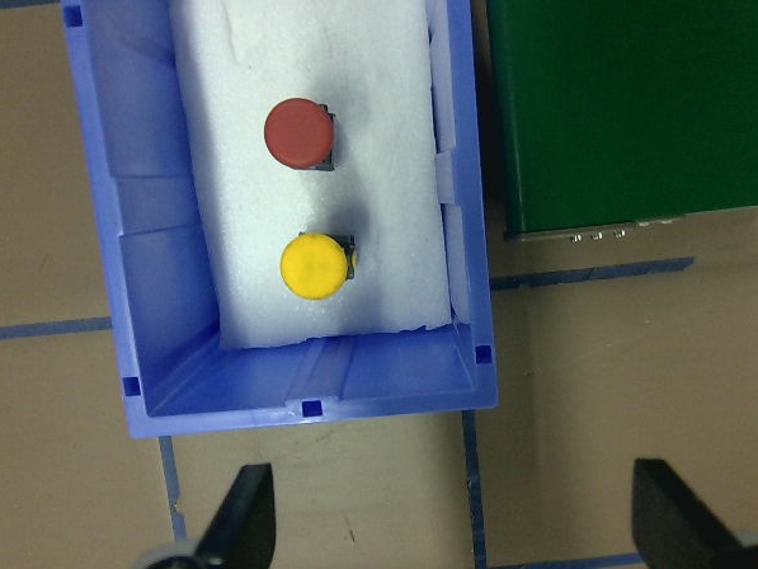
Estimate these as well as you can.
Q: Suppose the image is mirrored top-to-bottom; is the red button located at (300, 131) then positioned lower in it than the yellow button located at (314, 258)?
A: Yes.
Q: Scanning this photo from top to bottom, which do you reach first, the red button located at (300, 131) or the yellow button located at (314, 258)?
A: The red button.
